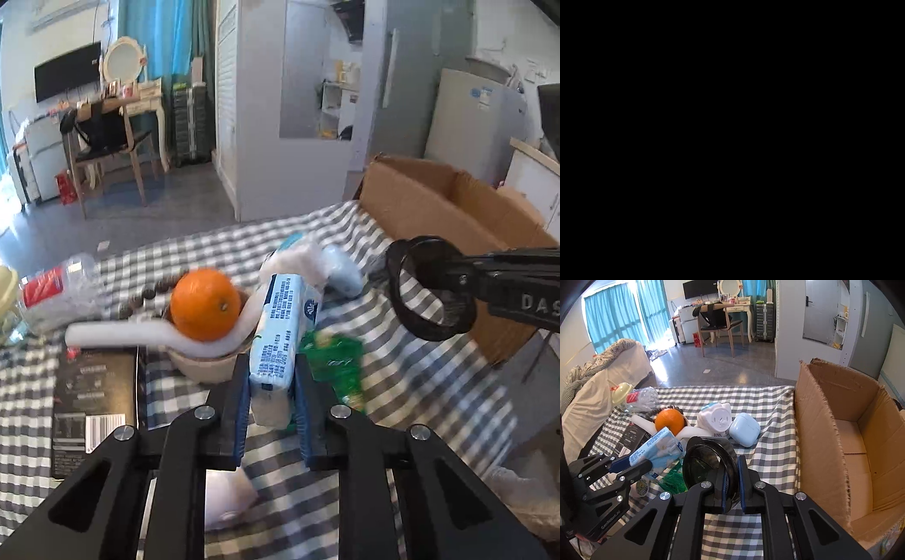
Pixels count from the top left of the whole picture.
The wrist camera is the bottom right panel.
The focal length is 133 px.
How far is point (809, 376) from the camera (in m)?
0.165
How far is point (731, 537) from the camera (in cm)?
12.8
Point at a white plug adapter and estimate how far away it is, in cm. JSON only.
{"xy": [715, 420], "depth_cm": 19.2}
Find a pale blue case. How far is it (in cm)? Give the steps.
Position in the image: (744, 430)
Endpoints: (732, 421), (757, 438)
Apparent span = √((757 − 732)² + (438 − 421)²) = 30 px
True span ≈ 4.9 cm
Depth = focal length × true span / apparent span = 133 × 4.9 / 30 = 21.7 cm
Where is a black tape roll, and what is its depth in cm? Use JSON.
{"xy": [709, 463], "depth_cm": 11.8}
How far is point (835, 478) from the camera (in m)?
0.085
